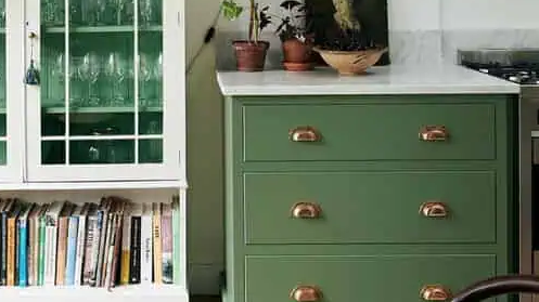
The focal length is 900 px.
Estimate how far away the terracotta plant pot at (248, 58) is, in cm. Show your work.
Edge pixels: (231, 46), (269, 46)
Real span: about 14.5 cm
Apparent span = 269 - 231 = 38 px
Distance = focal length * real span / apparent span = 900 * 14.5 / 38 = 343.4 cm
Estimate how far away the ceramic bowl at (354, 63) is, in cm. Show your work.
Edge pixels: (319, 55), (382, 54)
Real span: about 22.9 cm
Apparent span = sqrt((382 - 319)^2 + (55 - 54)^2) = 63 px
Distance = focal length * real span / apparent span = 900 * 22.9 / 63 = 327.1 cm
